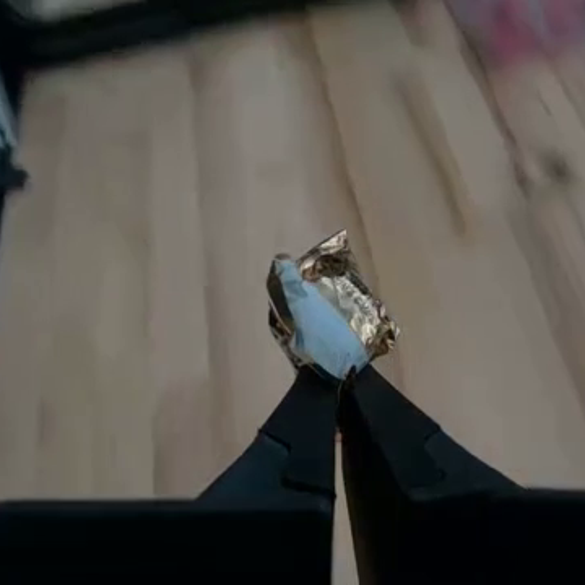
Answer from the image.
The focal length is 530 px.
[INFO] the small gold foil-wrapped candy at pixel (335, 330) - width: 0.021 m
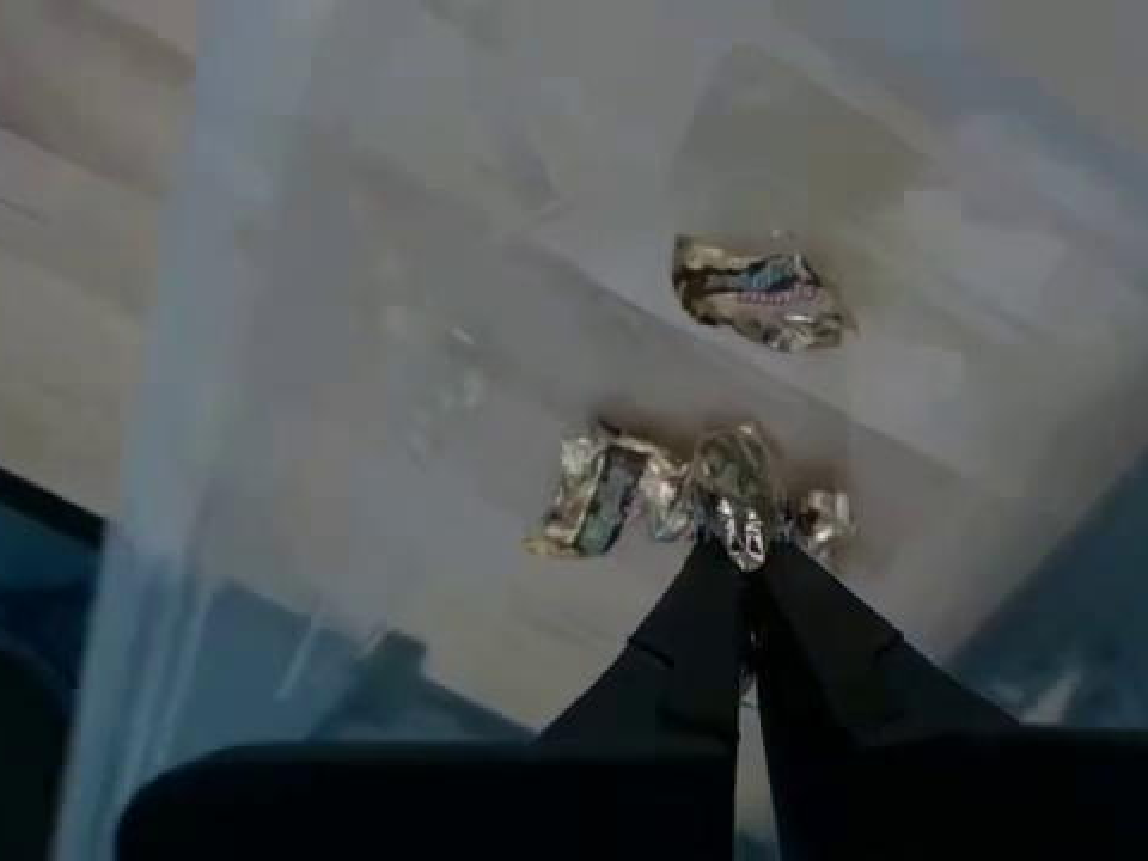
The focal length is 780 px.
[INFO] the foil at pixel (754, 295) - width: 0.022 m
